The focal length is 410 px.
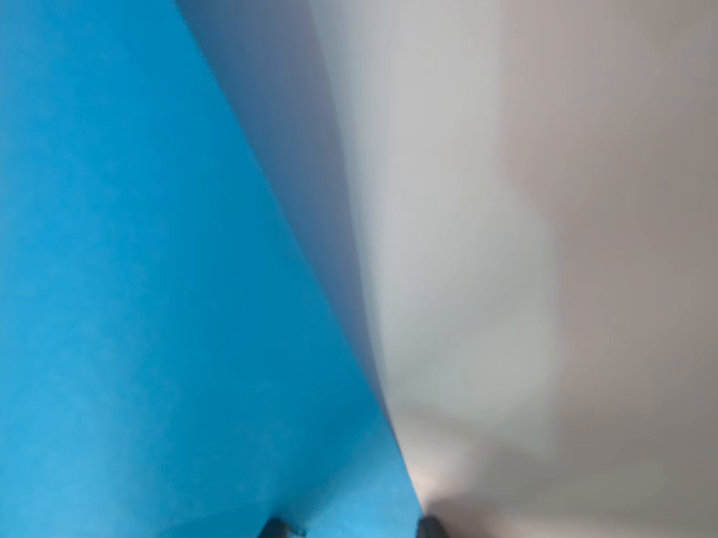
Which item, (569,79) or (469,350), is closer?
(569,79)

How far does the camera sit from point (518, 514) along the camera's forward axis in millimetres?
76

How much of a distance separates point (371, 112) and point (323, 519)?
9.0 centimetres

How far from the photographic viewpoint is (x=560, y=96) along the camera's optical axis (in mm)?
51

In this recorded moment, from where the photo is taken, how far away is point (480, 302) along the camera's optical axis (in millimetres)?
66

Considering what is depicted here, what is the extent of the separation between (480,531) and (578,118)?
76 millimetres

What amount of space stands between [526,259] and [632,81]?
2.3 centimetres

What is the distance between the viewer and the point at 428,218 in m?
0.065

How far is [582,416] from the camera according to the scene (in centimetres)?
6.3

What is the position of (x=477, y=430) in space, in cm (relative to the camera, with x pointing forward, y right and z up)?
(7.6, 2.3, -2.9)

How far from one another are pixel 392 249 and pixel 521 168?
24 millimetres

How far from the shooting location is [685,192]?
47 millimetres

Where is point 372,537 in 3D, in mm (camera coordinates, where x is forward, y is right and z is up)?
(102, 4, -66)

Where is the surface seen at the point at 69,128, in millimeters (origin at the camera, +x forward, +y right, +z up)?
(64, -45, 20)

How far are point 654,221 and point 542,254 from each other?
0.013 metres

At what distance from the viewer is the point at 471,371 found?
72 mm

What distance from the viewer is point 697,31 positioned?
4.4 centimetres

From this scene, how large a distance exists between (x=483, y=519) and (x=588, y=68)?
0.078 m

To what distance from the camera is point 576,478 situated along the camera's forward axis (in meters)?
0.066
